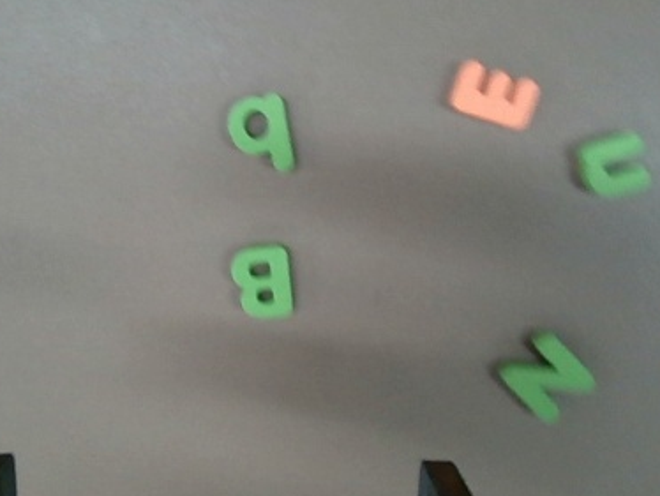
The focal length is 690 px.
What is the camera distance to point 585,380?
31.5cm

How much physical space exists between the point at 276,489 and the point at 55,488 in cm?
10.7

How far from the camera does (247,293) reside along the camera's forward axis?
29.9 centimetres

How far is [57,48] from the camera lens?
28.0 cm

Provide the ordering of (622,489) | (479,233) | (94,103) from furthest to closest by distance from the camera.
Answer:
(622,489)
(479,233)
(94,103)

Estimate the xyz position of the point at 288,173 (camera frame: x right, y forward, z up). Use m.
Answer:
(-0.019, 0.297, 0.032)

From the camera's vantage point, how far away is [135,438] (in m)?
0.32

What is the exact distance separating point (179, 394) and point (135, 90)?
139 mm

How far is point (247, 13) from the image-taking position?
0.28 meters

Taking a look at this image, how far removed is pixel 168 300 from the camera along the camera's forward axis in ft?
1.00

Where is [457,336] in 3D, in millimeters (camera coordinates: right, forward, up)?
(57, 315, -40)

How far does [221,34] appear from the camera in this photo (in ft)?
0.93

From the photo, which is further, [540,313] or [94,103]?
[540,313]

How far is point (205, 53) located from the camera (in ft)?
0.93

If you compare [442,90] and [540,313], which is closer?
[442,90]

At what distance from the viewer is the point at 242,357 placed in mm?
312

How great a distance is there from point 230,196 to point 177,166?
0.03 meters

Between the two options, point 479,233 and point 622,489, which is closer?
point 479,233

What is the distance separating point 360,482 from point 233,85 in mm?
192

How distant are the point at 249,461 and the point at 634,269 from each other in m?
0.19

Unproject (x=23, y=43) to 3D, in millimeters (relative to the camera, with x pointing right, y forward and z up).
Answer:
(-131, 279, 88)

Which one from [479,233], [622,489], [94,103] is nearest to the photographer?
[94,103]

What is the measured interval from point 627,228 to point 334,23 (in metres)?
0.15
